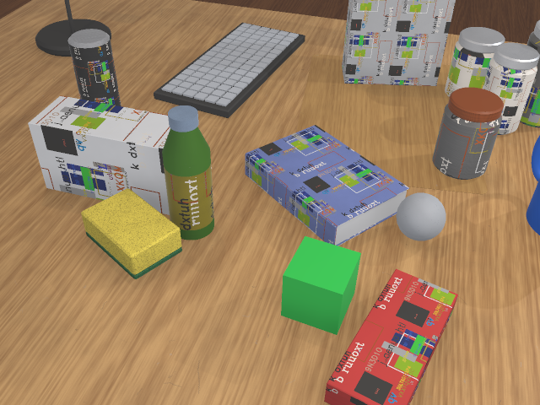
Question: depth of the book located at 325,184
Answer: About 27.1 in.

Question: ok so the can located at 94,66 and the block located at 320,284, which one is further away from the camera in this shot
Answer: The can.

Question: Where along the depth axis is pixel 472,150, counting from the camera?
Answer: About 28.3 in.

Question: Is pixel 64,184 more distant from the camera than 50 in? Reply YES or NO.
Answer: NO.

Question: depth from camera for the keyboard located at 230,69
Answer: About 37.1 in.

Question: Let me know whether pixel 375,293 is farther from the camera than 11 in. Reply YES or NO.
Answer: YES.

Question: closer one? pixel 352,237 / pixel 10,369
Answer: Pixel 10,369.

